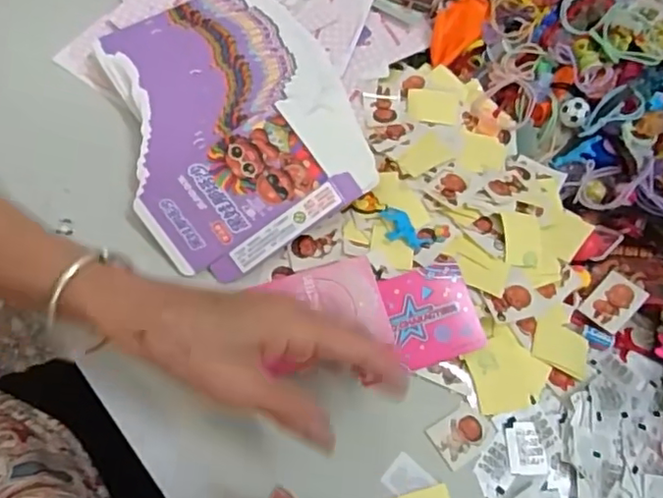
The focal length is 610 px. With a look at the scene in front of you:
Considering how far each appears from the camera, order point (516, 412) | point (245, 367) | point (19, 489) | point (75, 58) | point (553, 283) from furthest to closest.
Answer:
point (75, 58), point (553, 283), point (516, 412), point (19, 489), point (245, 367)

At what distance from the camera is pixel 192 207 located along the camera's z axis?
1.355ft

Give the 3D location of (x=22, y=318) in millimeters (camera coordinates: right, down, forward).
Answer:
(-523, 118, 1021)

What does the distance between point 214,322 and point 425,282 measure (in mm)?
172

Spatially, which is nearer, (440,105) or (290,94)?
(290,94)

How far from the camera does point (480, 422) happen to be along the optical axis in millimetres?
388

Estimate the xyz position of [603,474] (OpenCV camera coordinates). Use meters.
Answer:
(0.169, 0.141, 0.370)

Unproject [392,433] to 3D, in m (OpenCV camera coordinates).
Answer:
(0.039, 0.117, 0.379)

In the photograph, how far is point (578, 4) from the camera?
1.749ft

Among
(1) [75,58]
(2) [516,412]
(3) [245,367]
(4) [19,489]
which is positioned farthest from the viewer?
(1) [75,58]

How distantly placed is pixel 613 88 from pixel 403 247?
0.742 ft

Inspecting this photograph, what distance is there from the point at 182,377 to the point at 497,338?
8.54 inches

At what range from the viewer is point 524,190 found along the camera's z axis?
1.496 ft

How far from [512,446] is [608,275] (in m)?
0.150

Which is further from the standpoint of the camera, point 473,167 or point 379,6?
point 379,6

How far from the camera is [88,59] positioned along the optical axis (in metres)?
0.489

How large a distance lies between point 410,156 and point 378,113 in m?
0.054

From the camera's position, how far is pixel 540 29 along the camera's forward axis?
0.521 meters

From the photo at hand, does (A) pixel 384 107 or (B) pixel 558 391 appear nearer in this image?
(B) pixel 558 391

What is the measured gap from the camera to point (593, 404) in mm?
388

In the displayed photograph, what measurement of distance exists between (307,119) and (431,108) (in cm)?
11.8

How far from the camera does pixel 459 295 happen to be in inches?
15.84

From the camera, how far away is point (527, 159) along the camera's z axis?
1.601 ft
